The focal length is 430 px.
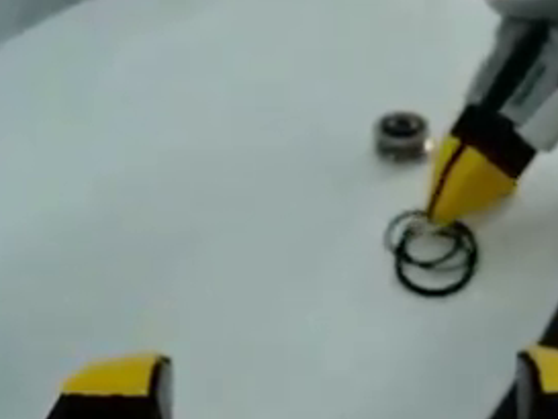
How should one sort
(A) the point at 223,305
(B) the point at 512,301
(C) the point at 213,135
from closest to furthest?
(B) the point at 512,301
(A) the point at 223,305
(C) the point at 213,135

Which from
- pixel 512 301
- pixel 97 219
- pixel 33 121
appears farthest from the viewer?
pixel 33 121

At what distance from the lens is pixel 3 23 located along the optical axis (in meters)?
1.002

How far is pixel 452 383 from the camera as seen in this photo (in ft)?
0.588

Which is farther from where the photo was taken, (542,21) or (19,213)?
(19,213)

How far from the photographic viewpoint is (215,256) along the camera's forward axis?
0.867ft

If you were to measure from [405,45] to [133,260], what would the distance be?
0.350 meters

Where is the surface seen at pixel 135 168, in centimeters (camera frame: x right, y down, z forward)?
(-12.0, -3.2, 35.0)

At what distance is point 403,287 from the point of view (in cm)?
22.4

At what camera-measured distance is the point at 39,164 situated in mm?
387

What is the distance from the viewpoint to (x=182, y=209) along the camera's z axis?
0.302 metres

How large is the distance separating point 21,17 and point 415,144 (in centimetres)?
126.2

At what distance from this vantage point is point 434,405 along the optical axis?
0.570ft

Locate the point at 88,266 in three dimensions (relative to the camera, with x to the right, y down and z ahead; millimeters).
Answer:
(-130, 41, 276)

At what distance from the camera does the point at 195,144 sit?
360 millimetres

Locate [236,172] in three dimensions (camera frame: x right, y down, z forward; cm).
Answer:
(-3.2, -2.7, 32.1)

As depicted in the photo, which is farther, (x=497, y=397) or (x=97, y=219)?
(x=97, y=219)

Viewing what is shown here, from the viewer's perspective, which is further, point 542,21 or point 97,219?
point 97,219

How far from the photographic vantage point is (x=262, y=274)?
0.249 meters

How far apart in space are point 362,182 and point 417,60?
0.633ft

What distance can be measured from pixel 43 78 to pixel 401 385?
63.0cm

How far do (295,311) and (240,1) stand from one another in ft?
1.924

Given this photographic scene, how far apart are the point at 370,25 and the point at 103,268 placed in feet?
1.352
